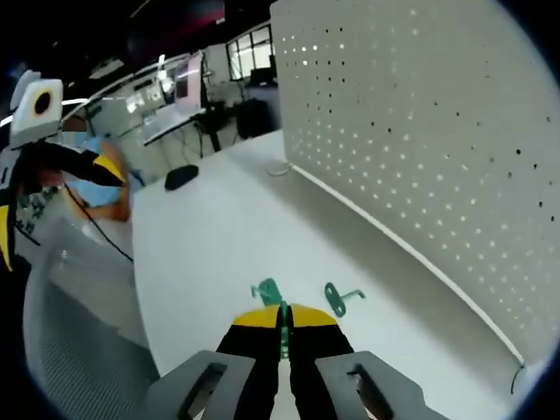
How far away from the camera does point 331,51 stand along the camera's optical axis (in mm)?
194

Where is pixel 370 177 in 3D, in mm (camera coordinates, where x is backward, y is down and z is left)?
(-259, -47, -131)

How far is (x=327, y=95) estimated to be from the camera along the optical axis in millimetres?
250

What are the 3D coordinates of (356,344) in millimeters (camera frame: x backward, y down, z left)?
(-163, 148, -83)

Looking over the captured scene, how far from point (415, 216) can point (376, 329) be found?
0.503 ft

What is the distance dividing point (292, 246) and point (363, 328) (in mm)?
150

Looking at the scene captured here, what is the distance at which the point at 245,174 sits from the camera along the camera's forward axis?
17.43 inches

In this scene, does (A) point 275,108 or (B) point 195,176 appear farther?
(A) point 275,108

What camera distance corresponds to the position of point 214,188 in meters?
0.41

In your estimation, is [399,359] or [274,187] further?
[274,187]

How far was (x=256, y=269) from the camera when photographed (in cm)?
25.4

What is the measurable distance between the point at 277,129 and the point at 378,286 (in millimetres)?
2544

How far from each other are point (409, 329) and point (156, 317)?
1.088 feet

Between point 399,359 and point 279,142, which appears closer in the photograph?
point 399,359

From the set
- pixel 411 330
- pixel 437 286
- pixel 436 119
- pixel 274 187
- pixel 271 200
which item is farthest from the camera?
pixel 274 187

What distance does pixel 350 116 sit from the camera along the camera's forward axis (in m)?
0.24

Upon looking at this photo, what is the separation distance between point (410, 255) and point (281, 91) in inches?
14.65

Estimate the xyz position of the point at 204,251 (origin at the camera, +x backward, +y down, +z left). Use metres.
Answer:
(-0.286, 0.064, 0.119)

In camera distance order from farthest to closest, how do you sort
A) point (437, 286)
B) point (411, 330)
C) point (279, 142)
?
point (279, 142) → point (437, 286) → point (411, 330)

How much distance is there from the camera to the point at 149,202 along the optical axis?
410 mm

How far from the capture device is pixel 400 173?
0.21 meters

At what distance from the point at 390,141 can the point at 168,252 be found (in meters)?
0.37

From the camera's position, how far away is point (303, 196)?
360mm
